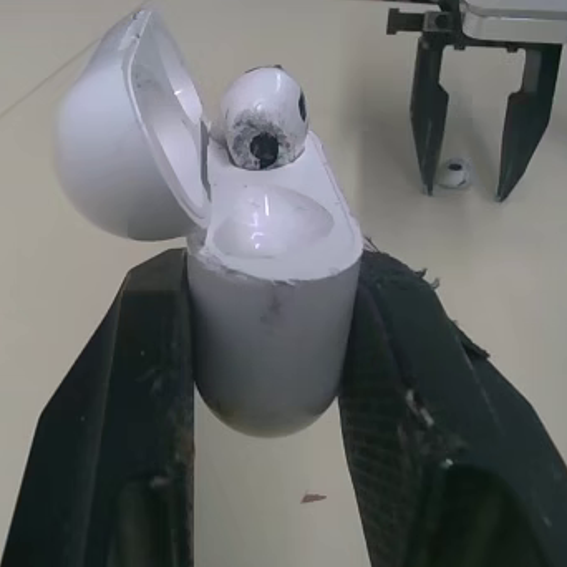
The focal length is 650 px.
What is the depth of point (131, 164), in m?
0.070
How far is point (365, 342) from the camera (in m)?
0.073
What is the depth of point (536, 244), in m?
0.289
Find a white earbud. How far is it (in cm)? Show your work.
Position in the image: (264, 103)
Edge pixels: (223, 122), (306, 114)
Size in pixels = sqrt((306 - 223)^2 + (122 - 114)^2) = 83 px
Actual size ≈ 1.1 cm
Distance from the camera = focal length * actual size / size in pixels = 650 * 1.1 / 83 = 8.6 cm
